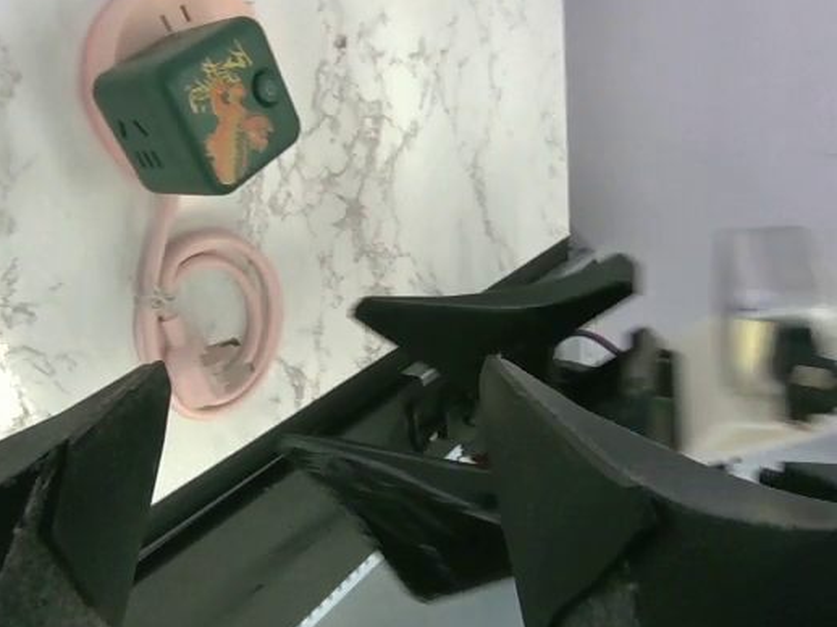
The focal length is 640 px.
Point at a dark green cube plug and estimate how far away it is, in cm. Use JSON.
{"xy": [199, 113], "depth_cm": 23.8}
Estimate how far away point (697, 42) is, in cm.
62.8
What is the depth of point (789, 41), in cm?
58.3
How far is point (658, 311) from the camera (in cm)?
76.1
